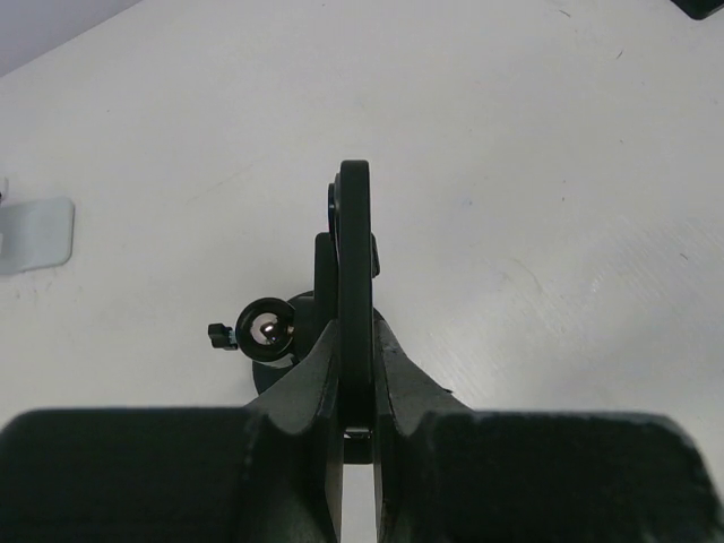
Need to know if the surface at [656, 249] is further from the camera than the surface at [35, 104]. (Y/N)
N.

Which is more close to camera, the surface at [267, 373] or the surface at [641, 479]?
The surface at [641, 479].

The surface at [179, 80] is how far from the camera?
About 44.0 cm.

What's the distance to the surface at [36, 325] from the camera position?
About 37.9 cm.

